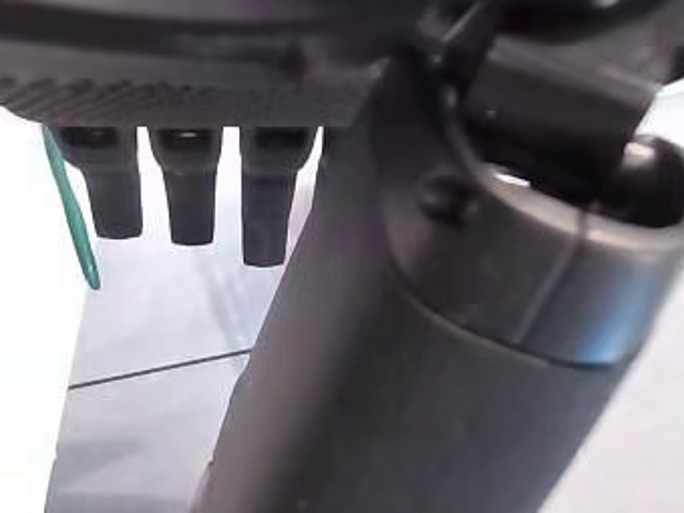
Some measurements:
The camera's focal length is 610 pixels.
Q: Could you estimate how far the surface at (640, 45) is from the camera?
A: From where the picture was taken, the surface at (640, 45) is about 5.3 cm away.
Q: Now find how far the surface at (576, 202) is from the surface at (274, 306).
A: Going straight from the surface at (274, 306) to the surface at (576, 202) covers 3.4 cm.
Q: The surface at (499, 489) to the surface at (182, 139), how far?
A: The actual distance between the surface at (499, 489) and the surface at (182, 139) is close to 9.1 cm.
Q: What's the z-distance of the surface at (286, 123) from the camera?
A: The z-distance from the camera to the surface at (286, 123) is 7.6 cm.
